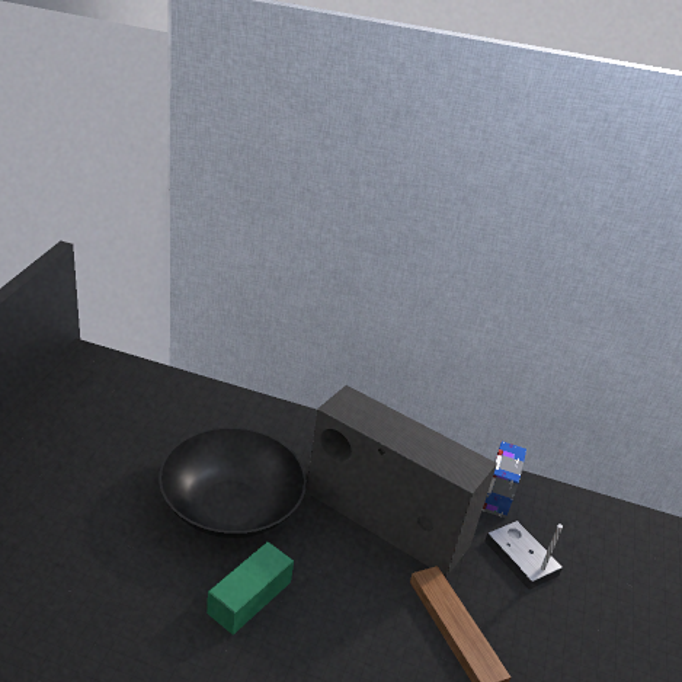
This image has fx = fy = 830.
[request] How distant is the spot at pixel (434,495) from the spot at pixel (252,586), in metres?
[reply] ~0.212 meters
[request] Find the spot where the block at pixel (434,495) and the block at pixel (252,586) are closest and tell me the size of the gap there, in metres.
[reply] ~0.117 meters
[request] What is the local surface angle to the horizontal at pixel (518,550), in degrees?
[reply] ~1 degree
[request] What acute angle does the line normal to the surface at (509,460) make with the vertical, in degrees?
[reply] ~0 degrees
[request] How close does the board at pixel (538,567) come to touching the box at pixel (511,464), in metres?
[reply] ~0.016 meters
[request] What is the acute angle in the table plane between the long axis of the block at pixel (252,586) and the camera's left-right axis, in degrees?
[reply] ~53 degrees
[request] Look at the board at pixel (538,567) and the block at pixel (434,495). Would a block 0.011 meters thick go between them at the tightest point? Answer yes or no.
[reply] yes
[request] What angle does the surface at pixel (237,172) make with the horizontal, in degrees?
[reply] ~90 degrees
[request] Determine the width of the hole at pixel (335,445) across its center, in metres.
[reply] ~0.042 meters
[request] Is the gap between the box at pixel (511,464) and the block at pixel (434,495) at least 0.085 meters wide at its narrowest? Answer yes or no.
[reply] no
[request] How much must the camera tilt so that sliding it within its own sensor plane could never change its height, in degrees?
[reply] ~55 degrees
